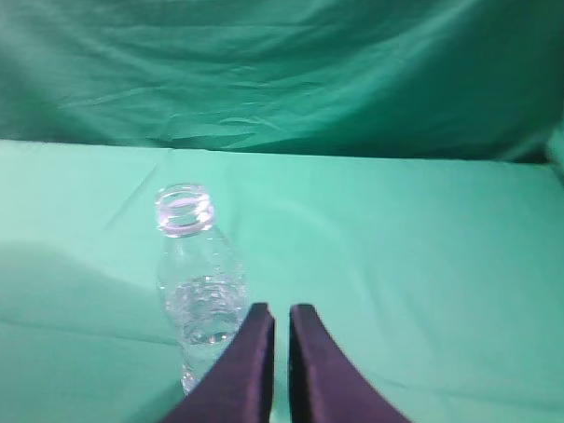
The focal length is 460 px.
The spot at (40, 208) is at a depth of 22.4 inches.
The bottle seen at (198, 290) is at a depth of 10.2 inches.
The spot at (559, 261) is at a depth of 17.0 inches.
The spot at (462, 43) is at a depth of 20.1 inches.
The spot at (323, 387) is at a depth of 3.1 inches.
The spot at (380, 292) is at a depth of 16.5 inches.
